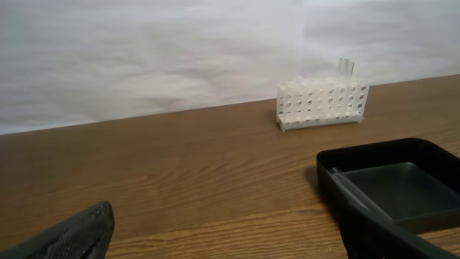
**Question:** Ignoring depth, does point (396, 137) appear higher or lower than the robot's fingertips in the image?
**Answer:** higher

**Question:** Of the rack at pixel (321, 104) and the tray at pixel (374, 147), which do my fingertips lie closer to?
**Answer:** tray

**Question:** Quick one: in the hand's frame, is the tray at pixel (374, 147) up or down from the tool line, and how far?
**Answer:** down: 109 mm

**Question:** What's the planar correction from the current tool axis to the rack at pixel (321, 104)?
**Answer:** right: 173 mm, down: 92 mm

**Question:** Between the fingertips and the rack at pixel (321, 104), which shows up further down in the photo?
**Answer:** the fingertips

